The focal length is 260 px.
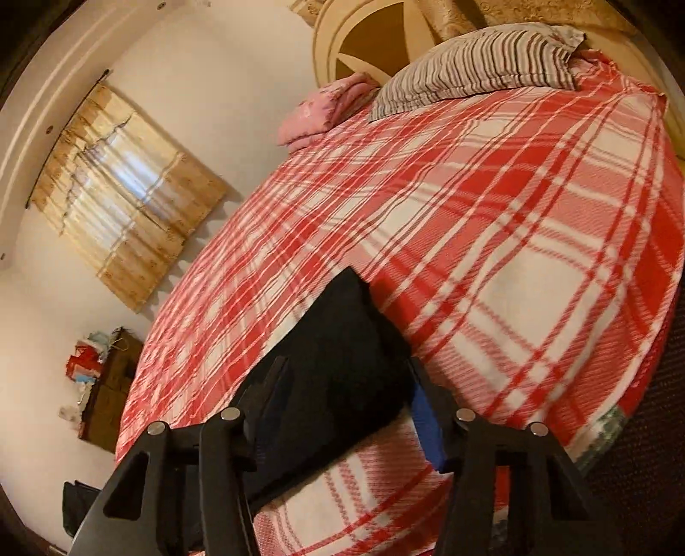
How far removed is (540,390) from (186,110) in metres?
2.510

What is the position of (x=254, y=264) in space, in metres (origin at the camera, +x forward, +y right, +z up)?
(0.519, -0.186, 0.062)

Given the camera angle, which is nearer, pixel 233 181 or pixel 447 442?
pixel 447 442

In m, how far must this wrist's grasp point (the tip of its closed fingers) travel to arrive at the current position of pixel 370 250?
0.130

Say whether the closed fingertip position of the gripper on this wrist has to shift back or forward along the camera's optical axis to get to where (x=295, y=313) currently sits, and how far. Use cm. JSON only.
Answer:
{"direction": "forward", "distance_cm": 13.0}

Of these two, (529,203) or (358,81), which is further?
(358,81)

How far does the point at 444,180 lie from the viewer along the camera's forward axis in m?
0.216

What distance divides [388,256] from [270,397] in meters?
0.147

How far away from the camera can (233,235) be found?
91.4cm

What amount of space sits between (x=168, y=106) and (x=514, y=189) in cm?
250.5

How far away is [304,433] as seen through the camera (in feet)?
0.437

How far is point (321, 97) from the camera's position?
0.897 metres

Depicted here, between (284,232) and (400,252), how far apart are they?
361 millimetres

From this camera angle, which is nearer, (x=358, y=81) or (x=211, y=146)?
(x=358, y=81)

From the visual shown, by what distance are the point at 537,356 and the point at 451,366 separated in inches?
1.55

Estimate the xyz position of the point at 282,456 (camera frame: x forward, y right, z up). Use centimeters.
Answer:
(13.2, -3.7, -9.6)

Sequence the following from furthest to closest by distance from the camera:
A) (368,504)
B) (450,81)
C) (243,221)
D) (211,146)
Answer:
(211,146), (243,221), (450,81), (368,504)

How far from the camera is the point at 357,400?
124 millimetres

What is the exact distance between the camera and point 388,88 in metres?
0.551

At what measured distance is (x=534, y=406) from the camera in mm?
74

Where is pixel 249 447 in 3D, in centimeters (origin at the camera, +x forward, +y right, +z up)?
(6.7, -2.9, -4.6)

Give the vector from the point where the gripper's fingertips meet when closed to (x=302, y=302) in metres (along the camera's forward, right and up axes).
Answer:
(0.136, -0.044, 0.029)

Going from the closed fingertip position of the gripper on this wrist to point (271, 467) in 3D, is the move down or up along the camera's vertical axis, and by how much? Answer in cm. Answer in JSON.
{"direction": "down", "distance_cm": 6.9}

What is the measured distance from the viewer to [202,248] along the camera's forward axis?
82.14 inches

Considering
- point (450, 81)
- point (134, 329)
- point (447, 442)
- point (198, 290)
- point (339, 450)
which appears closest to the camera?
point (447, 442)

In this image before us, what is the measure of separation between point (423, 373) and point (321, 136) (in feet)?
3.645

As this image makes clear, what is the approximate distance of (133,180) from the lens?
1.520 meters
